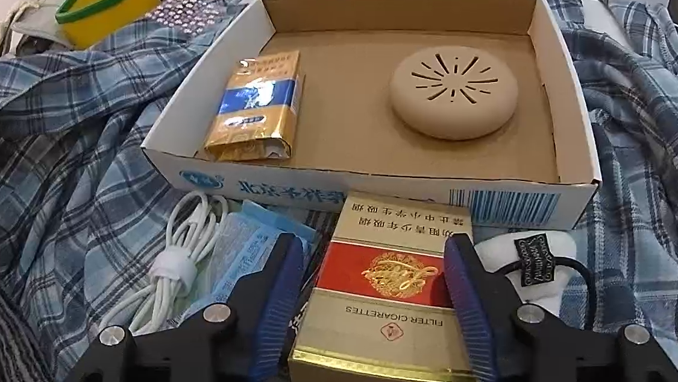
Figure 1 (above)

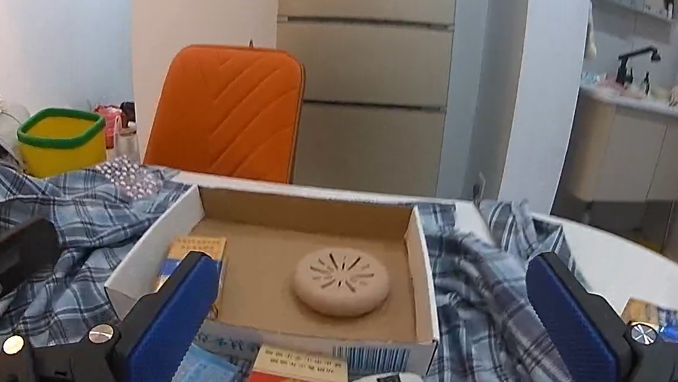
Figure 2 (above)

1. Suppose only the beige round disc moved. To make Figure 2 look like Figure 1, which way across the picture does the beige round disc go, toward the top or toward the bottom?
Toward the top
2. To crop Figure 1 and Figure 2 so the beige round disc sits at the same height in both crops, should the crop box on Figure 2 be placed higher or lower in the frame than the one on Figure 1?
Lower
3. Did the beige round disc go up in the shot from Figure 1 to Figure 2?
No
